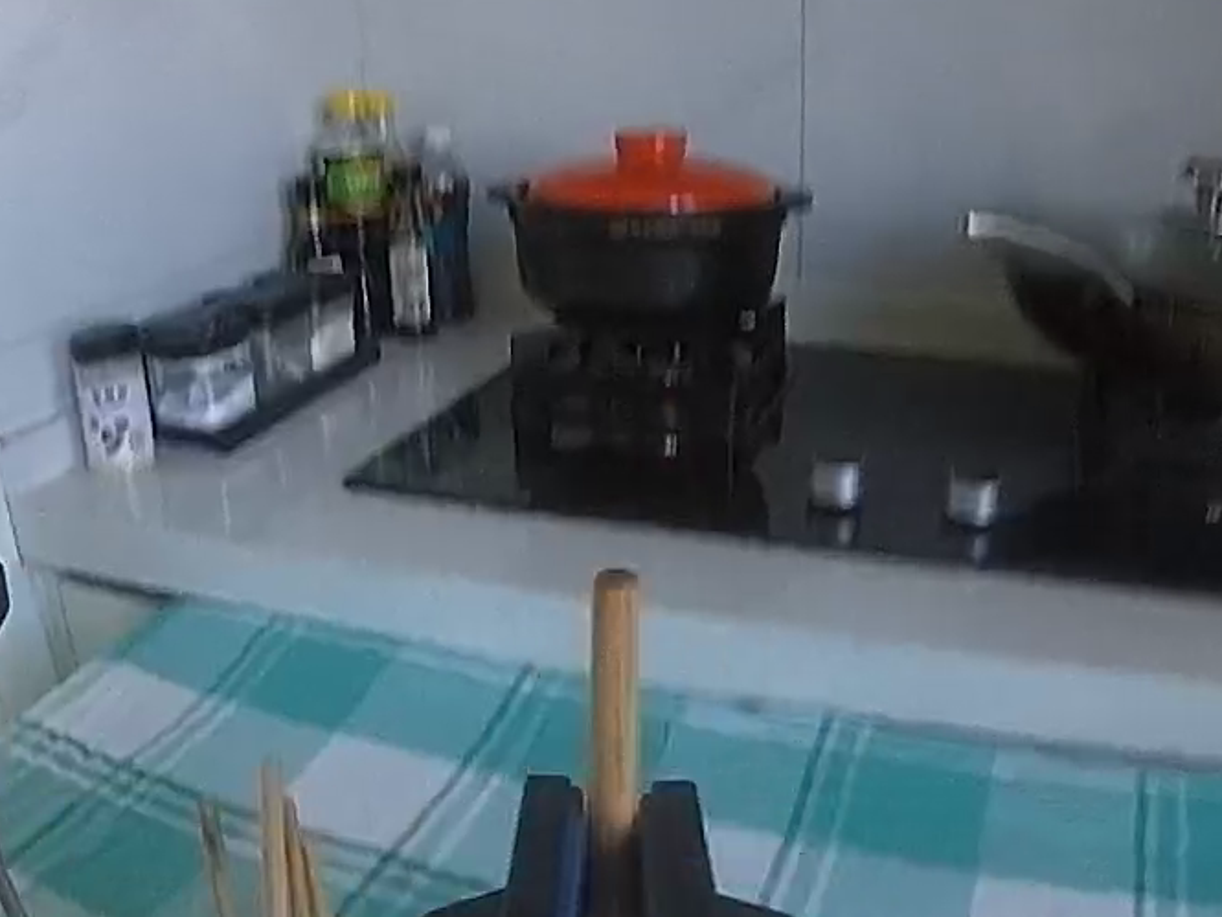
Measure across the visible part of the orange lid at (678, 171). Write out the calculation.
True span ≈ 15.9 cm
Edge pixels: (546, 171), (754, 171)
Apparent span = 754 - 546 = 208 px
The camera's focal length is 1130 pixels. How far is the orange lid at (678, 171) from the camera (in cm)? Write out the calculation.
Distance = focal length × true span / apparent span = 1130 × 15.9 / 208 = 86.4 cm
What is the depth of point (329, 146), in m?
1.077
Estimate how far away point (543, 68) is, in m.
1.093
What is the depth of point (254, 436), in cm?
86.9
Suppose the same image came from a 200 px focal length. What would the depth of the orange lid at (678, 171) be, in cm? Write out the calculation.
Distance = focal length × true span / apparent span = 200 × 15.9 / 208 = 15.3 cm
